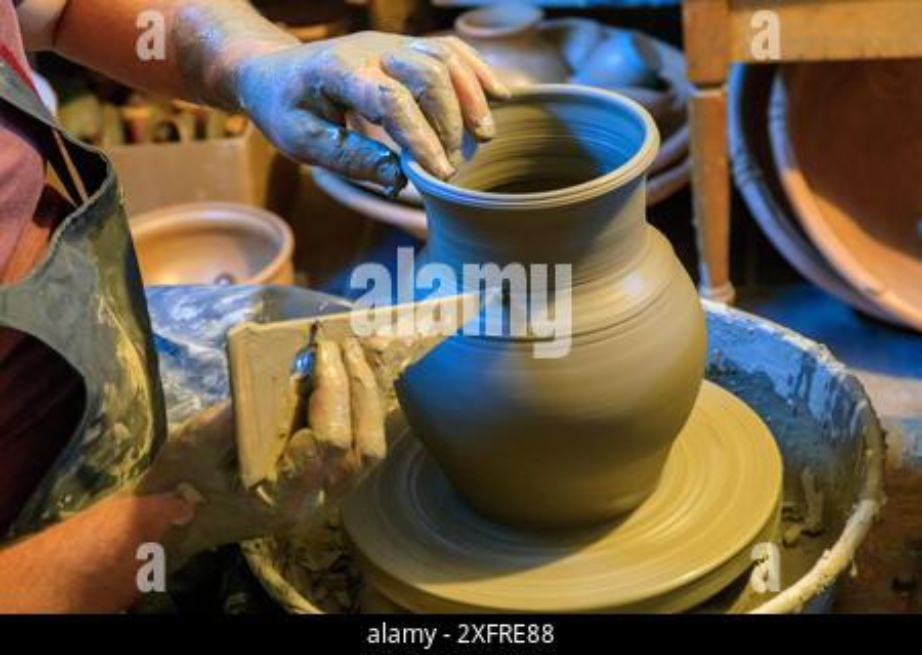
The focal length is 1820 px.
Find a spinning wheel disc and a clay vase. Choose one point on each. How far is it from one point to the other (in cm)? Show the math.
Spinning wheel disc: at (593, 559), depth ≈ 114.4 cm
Clay vase: at (615, 316), depth ≈ 109.1 cm
Difference in the image plane ≈ 15.4 cm
Depth difference = 114.4 − 109.1 = 5.3 cm
Straight-line distance = √(difference in the image plane² + depth difference²) = √(15.4² + 5.3²) = 16.3 cm
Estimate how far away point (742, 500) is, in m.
1.171
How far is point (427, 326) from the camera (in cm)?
105.2
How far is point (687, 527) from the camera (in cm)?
115.8
